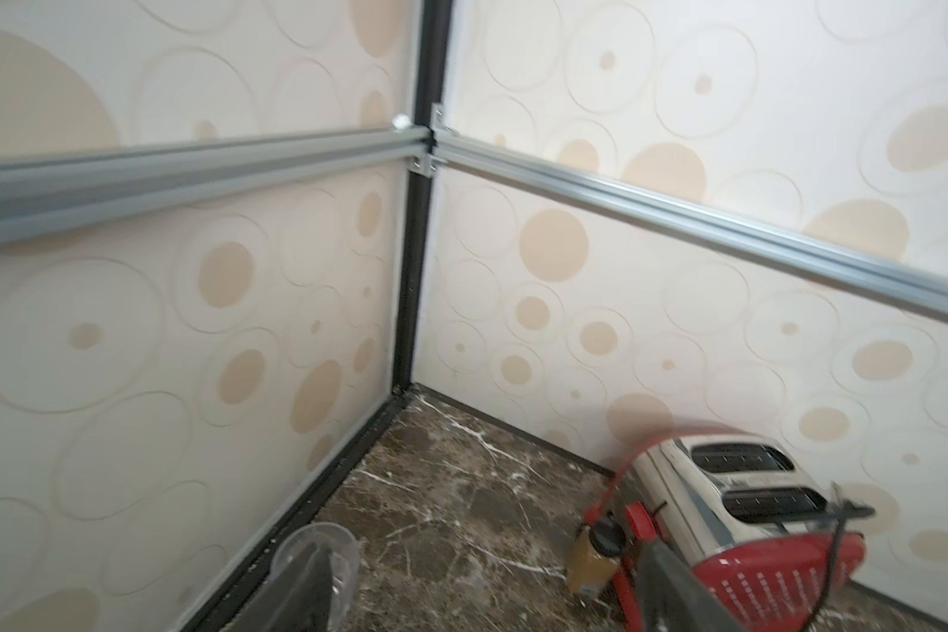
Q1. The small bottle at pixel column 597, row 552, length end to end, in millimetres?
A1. around 109 millimetres

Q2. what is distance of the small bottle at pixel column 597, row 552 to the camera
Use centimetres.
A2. That's 47.9 centimetres.

